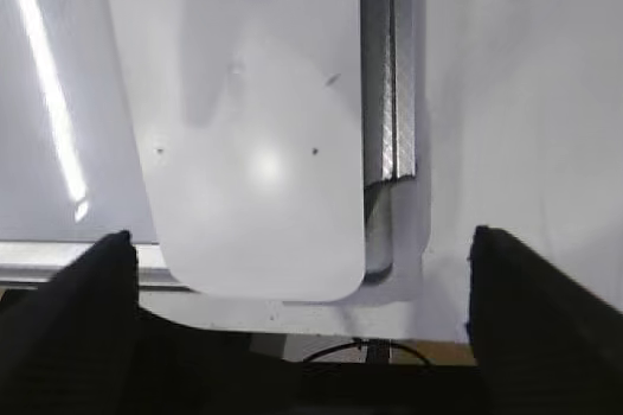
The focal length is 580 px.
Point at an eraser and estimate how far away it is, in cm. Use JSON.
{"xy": [245, 121], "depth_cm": 15.1}
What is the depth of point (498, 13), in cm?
17.3
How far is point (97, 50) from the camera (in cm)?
19.2
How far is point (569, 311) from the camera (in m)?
0.083
